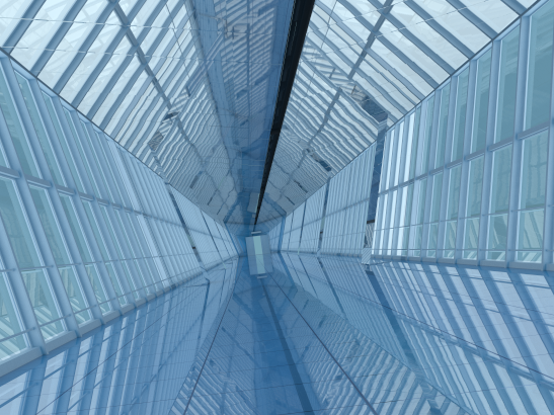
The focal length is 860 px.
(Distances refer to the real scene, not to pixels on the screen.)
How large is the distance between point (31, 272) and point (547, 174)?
13.7m

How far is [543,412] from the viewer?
4.36m

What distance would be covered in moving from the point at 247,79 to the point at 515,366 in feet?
33.1

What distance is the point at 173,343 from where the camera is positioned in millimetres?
9638

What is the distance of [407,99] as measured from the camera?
2477 centimetres

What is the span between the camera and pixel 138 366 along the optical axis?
26.0ft

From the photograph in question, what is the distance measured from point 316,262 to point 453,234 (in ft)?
18.2

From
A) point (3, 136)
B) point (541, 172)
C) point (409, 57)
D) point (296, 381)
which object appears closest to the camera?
point (296, 381)

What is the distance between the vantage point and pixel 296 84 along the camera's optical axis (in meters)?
15.7

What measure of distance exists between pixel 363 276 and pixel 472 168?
15.3 meters

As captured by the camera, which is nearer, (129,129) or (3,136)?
(3,136)

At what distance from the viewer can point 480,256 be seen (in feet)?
60.2

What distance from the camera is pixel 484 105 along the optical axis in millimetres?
34098

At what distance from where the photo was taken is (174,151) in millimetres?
28391

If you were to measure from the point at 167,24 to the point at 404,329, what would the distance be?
5.29 meters

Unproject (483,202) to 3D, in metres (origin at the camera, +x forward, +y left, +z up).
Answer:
(18.39, -4.16, 0.18)

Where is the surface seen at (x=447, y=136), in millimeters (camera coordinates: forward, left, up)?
(22441, -4293, 1840)

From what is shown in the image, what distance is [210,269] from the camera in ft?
150

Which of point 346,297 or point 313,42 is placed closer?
point 313,42

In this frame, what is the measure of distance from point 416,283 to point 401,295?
2143 millimetres

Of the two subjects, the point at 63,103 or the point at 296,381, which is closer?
the point at 296,381

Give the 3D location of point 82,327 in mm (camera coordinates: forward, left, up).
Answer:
(12632, 2725, -1618)

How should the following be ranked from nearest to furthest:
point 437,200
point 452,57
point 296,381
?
point 296,381 → point 452,57 → point 437,200
